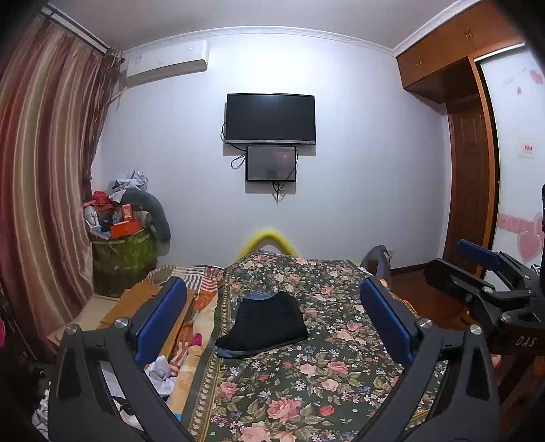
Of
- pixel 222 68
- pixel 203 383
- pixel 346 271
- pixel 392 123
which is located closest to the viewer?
pixel 203 383

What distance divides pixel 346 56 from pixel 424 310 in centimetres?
240.3

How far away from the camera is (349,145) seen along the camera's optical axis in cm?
166.3

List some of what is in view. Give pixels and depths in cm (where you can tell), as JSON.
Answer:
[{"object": "striped curtain", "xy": [41, 190]}, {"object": "cluttered green box", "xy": [124, 263], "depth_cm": 123.7}, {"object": "television", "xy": [270, 117], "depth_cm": 152.0}, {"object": "floral bedspread", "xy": [326, 374], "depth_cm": 34.8}]

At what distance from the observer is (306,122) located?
1548mm

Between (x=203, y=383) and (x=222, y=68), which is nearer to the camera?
(x=203, y=383)

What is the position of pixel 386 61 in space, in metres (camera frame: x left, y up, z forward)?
(-1.210, 1.705, 1.510)

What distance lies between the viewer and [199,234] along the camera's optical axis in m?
1.703

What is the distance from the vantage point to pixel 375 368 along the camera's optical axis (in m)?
0.346

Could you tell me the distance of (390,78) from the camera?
61.18 inches

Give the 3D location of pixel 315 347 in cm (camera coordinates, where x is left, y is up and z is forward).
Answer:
(-10.4, -31.9, 44.7)

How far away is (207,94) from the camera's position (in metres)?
1.488

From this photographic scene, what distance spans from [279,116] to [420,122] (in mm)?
1555

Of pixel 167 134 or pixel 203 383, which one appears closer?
pixel 203 383

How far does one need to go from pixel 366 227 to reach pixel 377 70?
1.630m

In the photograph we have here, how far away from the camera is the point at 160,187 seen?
159.8 centimetres

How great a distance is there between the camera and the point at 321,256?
1838 mm

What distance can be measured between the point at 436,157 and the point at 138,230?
299.4 cm
